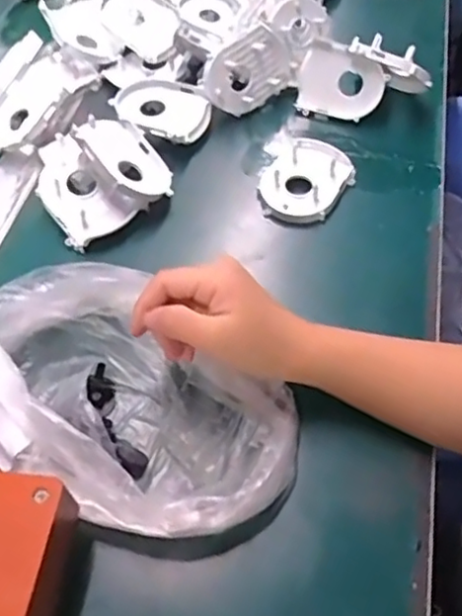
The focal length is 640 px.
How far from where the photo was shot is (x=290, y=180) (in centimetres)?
54.3

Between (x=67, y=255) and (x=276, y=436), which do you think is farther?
(x=67, y=255)

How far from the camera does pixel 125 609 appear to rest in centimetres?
38.7

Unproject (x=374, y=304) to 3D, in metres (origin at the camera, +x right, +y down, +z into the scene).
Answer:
(0.112, -0.004, 0.494)

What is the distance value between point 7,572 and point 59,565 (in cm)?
5.8

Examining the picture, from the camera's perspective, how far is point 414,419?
412 mm

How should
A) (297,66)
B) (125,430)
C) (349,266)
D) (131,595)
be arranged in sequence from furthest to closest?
(297,66) > (349,266) > (125,430) > (131,595)

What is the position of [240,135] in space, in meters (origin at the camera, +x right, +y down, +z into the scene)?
(0.009, -0.161, 0.593)

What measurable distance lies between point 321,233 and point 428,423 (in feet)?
0.607

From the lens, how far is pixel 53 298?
440 mm

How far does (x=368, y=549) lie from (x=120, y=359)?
20.4cm

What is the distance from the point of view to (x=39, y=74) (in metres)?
0.627

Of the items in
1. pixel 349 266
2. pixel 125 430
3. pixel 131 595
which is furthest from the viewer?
pixel 349 266

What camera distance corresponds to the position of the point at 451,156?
0.924 meters

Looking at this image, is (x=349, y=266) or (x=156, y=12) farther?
(x=156, y=12)

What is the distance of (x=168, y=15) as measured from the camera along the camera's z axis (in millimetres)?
620

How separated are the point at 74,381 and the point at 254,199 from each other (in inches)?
8.41

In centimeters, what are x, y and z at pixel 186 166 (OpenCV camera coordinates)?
(-3.9, -12.6, 56.7)

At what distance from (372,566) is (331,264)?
0.222 m

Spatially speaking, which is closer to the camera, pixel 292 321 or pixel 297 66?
pixel 292 321

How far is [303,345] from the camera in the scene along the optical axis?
41.2 cm

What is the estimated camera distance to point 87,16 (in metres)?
0.621

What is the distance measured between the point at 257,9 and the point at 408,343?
0.373 meters
